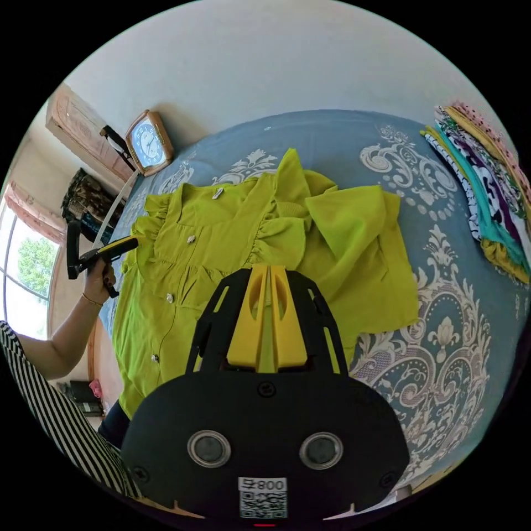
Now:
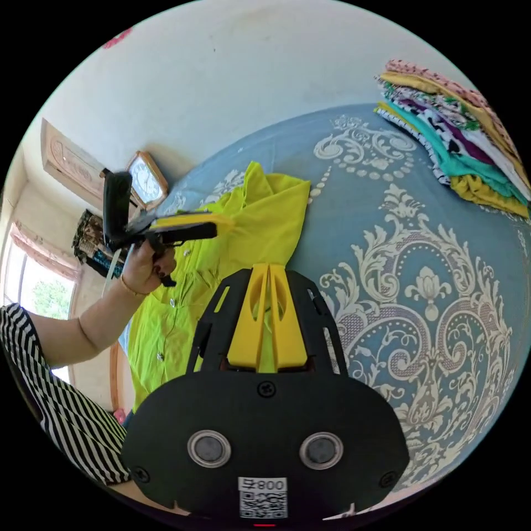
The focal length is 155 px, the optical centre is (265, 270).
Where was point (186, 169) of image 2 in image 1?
[197, 137]
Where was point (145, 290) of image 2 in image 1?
moved
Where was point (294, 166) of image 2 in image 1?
[338, 168]
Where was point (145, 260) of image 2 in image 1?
moved
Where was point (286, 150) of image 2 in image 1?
[328, 144]
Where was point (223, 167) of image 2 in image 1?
[245, 143]
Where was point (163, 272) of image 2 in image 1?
moved
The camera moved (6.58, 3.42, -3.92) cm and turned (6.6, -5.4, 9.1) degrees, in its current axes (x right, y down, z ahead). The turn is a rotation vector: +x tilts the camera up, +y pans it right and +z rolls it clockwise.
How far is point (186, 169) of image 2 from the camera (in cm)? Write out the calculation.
Match in image 1: (197, 137)
Lens distortion: too large to triangulate
Estimated depth ~ 66.9 cm
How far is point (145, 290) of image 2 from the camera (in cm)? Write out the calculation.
Match in image 1: it moved, so can't triangulate
Estimated depth ~ 20.4 cm
